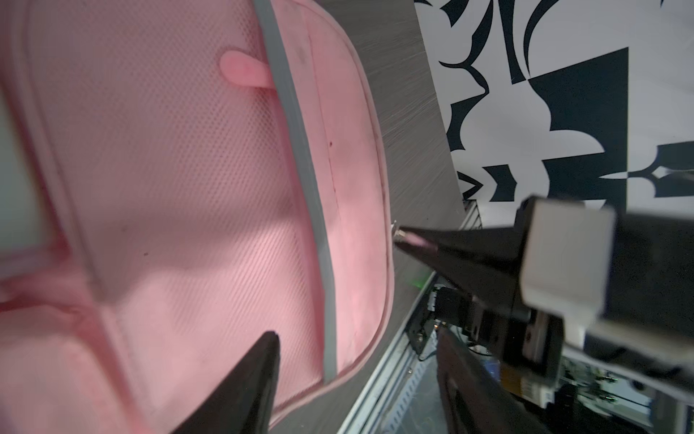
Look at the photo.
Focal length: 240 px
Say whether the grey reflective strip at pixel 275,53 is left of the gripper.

Yes.

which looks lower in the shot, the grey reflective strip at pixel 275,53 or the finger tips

The finger tips.

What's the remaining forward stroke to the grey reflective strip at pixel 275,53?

Approx. 7.9 cm.

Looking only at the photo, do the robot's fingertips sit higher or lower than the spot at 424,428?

Higher.

